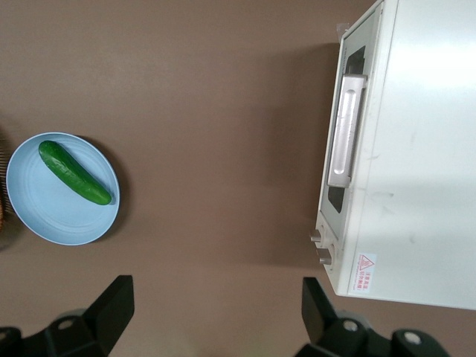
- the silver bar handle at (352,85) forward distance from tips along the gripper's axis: 19.1 centimetres
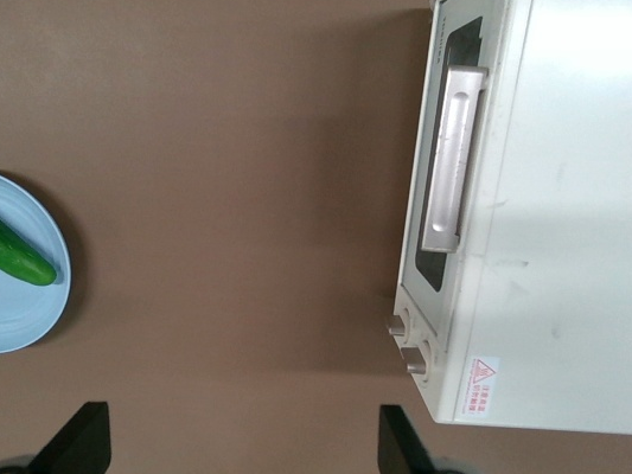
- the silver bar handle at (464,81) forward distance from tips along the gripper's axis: 17.9 centimetres
